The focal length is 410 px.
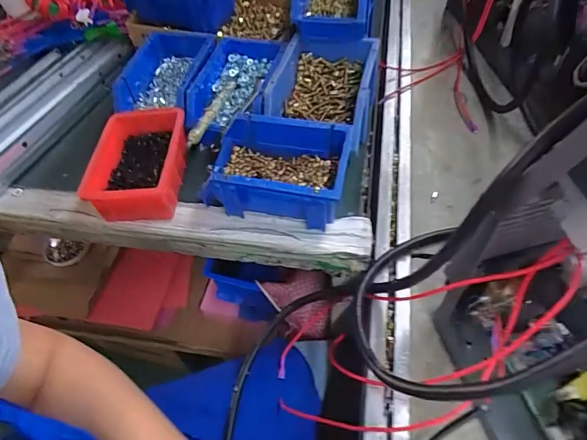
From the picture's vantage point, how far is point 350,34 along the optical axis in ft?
1.805

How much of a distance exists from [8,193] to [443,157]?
0.566m

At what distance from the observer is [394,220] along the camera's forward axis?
0.510m

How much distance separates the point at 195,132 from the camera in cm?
49.4

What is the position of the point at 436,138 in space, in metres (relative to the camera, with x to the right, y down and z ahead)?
(0.201, -0.114, 0.578)

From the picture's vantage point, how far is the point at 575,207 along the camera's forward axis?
0.242 meters

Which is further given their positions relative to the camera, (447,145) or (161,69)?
(161,69)

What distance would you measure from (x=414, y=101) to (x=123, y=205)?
45.0cm

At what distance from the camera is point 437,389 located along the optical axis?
0.958ft

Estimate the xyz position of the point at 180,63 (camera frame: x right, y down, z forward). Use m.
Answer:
(-0.168, -0.234, 0.615)

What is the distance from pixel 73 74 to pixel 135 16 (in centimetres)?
13.2

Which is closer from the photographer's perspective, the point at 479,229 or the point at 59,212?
the point at 479,229

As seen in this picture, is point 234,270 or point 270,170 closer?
point 270,170

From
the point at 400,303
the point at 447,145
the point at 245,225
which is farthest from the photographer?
the point at 447,145

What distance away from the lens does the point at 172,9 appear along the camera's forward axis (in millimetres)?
612

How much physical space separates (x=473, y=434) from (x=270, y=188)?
0.288 meters

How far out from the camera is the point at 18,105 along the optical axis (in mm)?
607

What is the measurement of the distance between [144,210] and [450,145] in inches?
15.94

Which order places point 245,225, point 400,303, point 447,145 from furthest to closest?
point 447,145
point 245,225
point 400,303

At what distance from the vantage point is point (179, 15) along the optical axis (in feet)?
2.012

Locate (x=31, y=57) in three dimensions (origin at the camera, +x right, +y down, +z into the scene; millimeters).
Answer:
(-453, -281, 711)

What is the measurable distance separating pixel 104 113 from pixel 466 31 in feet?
1.870

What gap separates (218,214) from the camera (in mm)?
488
